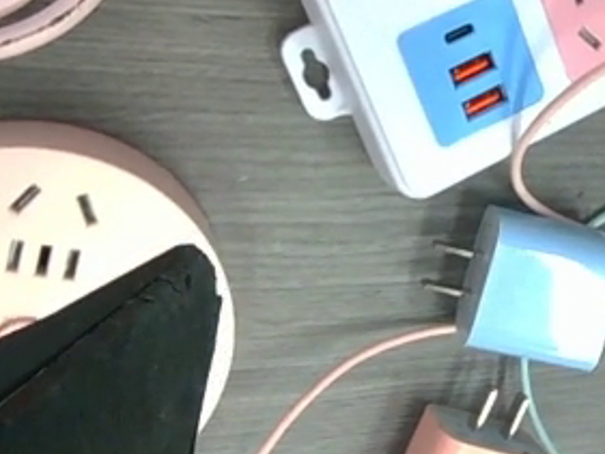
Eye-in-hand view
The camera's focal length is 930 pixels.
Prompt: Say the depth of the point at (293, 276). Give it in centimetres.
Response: 28.7 cm, roughly.

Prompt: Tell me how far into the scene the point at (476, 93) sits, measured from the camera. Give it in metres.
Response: Close to 0.247 m.

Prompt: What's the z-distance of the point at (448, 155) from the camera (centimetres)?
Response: Close to 25.1 cm.

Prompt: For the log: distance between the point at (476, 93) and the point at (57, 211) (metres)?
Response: Best guess: 0.109 m.

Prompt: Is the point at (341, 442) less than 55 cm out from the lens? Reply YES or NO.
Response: YES.

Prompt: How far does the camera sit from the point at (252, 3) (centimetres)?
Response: Maybe 26.0 cm.

